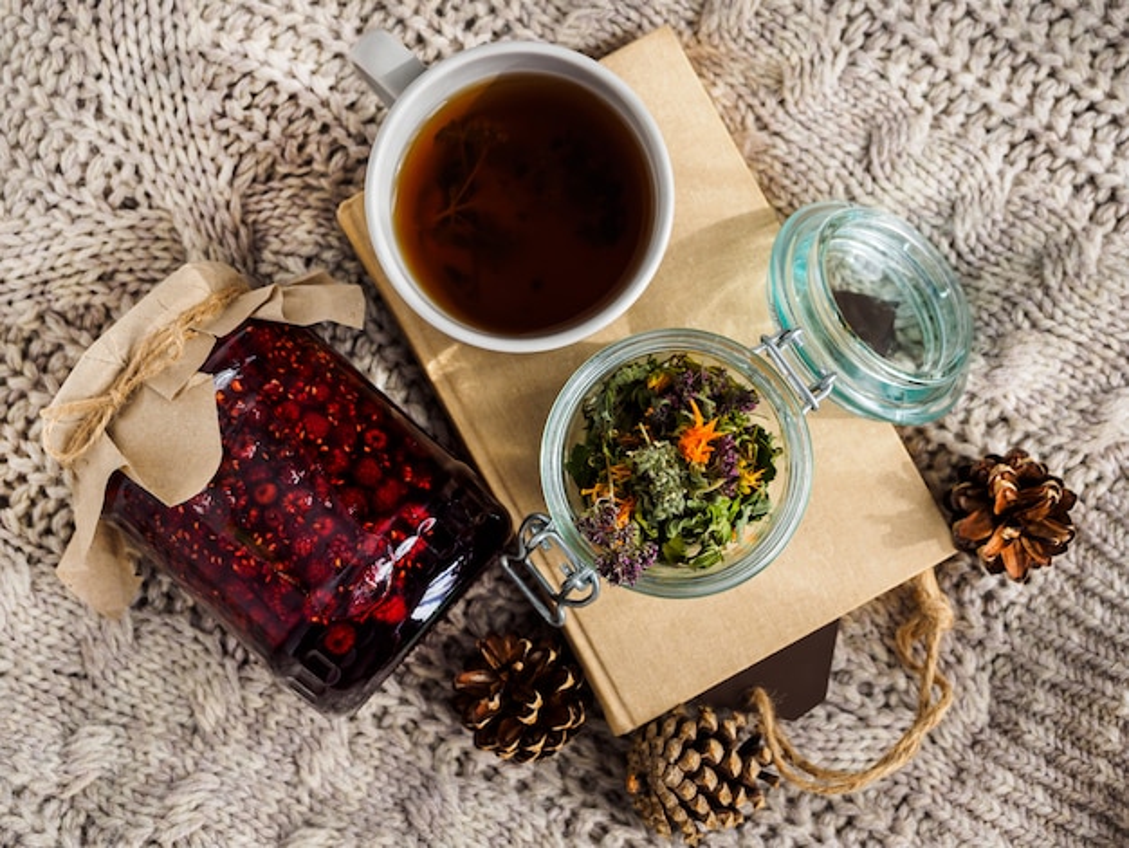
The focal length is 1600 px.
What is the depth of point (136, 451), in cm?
48.6
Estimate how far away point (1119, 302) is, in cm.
57.3
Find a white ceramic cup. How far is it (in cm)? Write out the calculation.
Location: (444, 85)
Endpoints: (357, 46), (642, 291)
Apparent size = √((642 − 357)² + (291 − 46)²) = 376 px
Physical size ≈ 11.7 cm
Depth = focal length × physical size ÷ apparent size = 1600 × 11.7 ÷ 376 = 49.8 cm
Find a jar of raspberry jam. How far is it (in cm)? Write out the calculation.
Location: (318, 518)
Endpoints: (210, 356), (408, 648)
Apparent size = √((408 − 210)² + (648 − 356)²) = 353 px
Physical size ≈ 11.1 cm
Depth = focal length × physical size ÷ apparent size = 1600 × 11.1 ÷ 353 = 50.3 cm
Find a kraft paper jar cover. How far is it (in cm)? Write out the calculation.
Location: (163, 406)
Endpoints: (58, 572), (249, 284)
Apparent size = √((249 − 58)² + (572 − 284)²) = 346 px
Physical size ≈ 10.5 cm
Depth = focal length × physical size ÷ apparent size = 1600 × 10.5 ÷ 346 = 48.6 cm
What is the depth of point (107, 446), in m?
0.484
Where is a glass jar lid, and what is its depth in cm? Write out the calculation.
Location: (871, 311)
Endpoints: (796, 212), (947, 410)
Apparent size = √((947 − 796)² + (410 − 212)²) = 249 px
Physical size ≈ 8.6 cm
Depth = focal length × physical size ÷ apparent size = 1600 × 8.6 ÷ 249 = 55.3 cm
